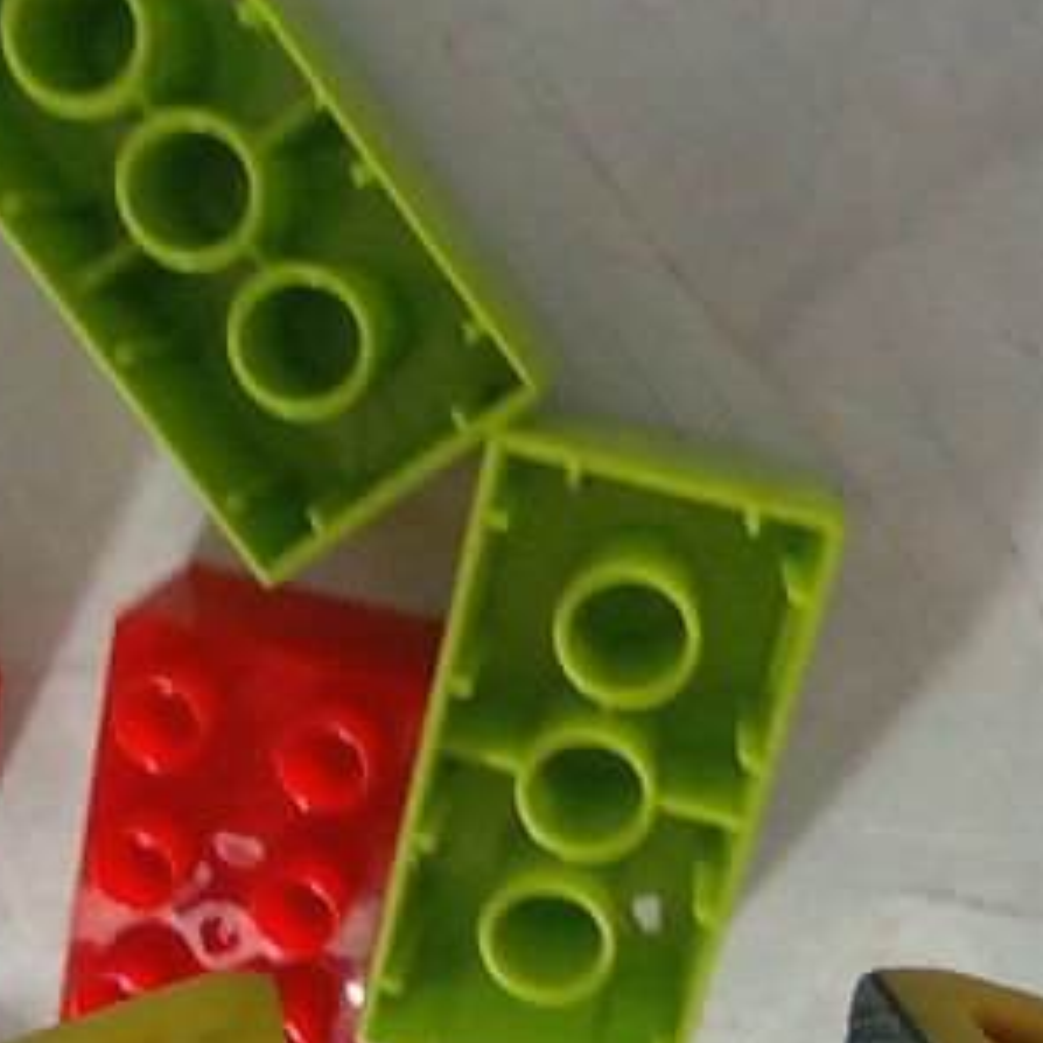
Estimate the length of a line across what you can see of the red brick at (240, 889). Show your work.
Physical size ≈ 3.0 cm
Edge pixels: (81, 862), (380, 914)
Size in pixels = √((380 − 81)² + (914 − 862)²) = 303 px
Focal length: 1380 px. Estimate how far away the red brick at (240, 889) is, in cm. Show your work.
Depth = focal length × physical size ÷ size in pixels = 1380 × 3.0 ÷ 303 = 13.7 cm
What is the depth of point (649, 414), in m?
0.14
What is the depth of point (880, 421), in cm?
13.8
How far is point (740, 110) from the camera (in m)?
0.13
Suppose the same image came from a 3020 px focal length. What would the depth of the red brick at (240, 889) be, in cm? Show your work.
Depth = focal length × physical size ÷ size in pixels = 3020 × 3.0 ÷ 303 = 29.9 cm
